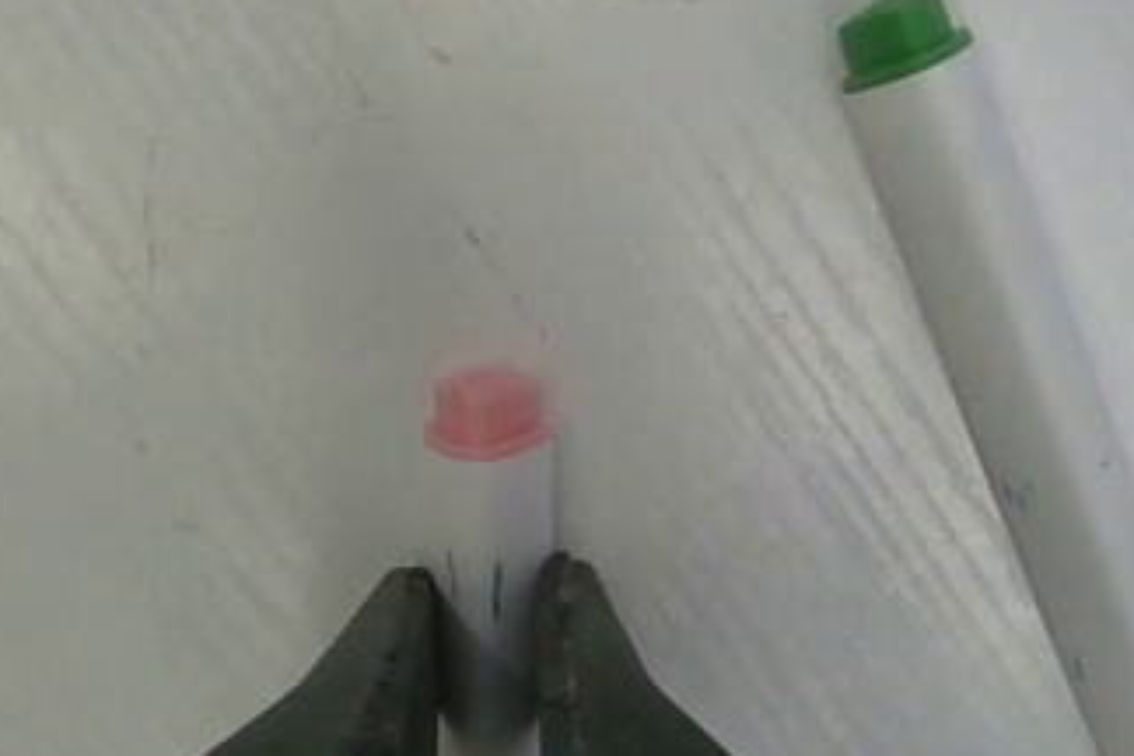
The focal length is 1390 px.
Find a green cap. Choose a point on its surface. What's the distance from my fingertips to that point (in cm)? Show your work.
Where the fingertips would meet: pixel (493, 595), depth ≈ 14.9 cm
Green cap: pixel (904, 36), depth ≈ 12.9 cm
Ahead = object depth - fingertip depth = 12.9 - 14.9 = -2.0 cm
Right of the fingertips ≈ 3.9 cm
Down from the fingertips ≈ -5.5 cm
Total distance = sqrt(ahead^2 + right^2 + down^2) = sqrt((-2.0)^2 + 3.9^2 + (-5.5)^2) = 7.0 cm
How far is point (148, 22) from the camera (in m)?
0.137
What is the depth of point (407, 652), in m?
0.114
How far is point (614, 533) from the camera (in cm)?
14.9
